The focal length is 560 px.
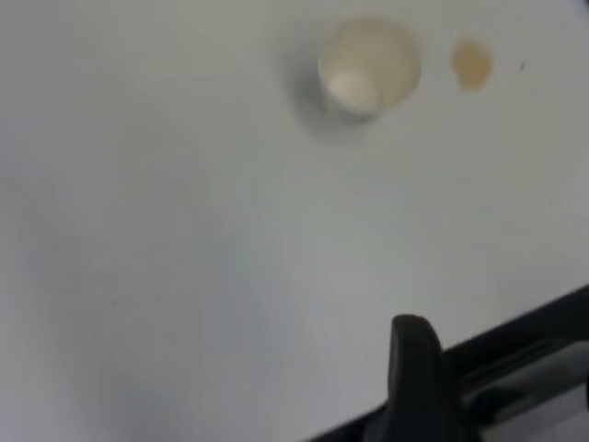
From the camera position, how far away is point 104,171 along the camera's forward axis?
56.8cm

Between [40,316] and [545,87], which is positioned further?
[545,87]

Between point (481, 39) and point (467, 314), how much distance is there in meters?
0.293

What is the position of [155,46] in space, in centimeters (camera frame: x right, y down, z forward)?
(-14.9, -18.6, 58.1)

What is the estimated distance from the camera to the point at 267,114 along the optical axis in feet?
1.918

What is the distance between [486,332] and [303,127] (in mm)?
284

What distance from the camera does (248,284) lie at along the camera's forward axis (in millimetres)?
569

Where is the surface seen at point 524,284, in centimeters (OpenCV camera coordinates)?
(23.2, 5.9, 58.9)

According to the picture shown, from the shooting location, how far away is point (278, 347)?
0.567 m

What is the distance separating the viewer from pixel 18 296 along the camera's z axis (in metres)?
0.554

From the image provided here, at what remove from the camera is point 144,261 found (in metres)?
0.564

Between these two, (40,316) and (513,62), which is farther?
(513,62)

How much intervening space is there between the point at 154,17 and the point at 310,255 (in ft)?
0.958

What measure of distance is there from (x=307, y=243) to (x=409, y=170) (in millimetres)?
131

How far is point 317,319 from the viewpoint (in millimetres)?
571

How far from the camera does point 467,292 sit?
58.4 cm

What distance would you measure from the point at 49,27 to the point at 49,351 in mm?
324

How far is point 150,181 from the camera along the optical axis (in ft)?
1.872

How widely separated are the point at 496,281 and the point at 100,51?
0.468 metres

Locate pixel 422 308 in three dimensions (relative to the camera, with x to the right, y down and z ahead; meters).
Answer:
(0.125, 0.083, 0.580)
